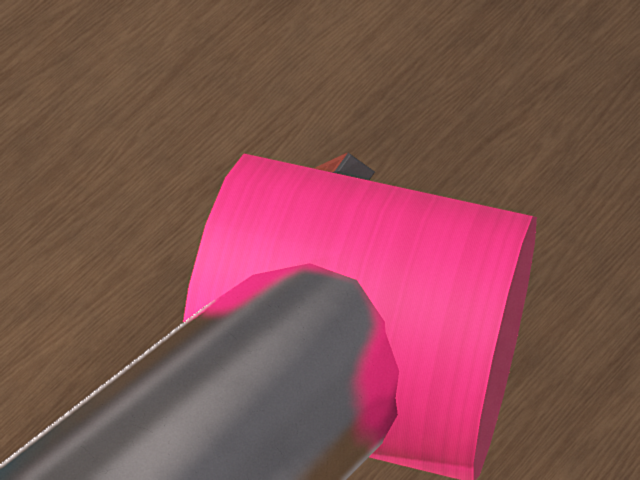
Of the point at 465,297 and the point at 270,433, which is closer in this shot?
the point at 270,433

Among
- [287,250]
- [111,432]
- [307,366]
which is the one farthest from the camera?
[287,250]

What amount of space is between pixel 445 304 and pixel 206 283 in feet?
0.30

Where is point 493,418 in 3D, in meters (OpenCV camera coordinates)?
(0.070, 0.072, 0.746)

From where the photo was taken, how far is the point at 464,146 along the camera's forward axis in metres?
2.41

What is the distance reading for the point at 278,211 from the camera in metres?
0.70

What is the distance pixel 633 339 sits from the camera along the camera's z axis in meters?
2.22

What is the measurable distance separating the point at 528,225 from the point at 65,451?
21.2 cm

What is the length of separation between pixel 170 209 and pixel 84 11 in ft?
1.25

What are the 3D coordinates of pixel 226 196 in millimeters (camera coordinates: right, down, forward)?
(-36, -17, 707)

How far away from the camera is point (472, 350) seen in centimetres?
67.5

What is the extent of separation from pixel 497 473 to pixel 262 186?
1441 mm

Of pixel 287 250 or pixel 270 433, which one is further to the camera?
pixel 287 250

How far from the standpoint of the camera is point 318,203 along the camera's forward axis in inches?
27.72

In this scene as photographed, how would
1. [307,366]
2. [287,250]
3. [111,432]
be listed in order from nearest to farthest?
[111,432], [307,366], [287,250]

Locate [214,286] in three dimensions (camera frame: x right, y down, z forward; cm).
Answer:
(-4.0, 1.7, 69.3)

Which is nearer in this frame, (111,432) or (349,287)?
(111,432)

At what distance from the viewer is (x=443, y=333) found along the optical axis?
677mm

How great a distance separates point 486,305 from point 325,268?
0.202ft

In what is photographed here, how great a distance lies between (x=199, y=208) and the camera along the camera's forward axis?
7.704 ft

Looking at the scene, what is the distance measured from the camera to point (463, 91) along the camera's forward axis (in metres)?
2.47

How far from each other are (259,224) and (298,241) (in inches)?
0.67

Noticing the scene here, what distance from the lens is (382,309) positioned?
0.68m
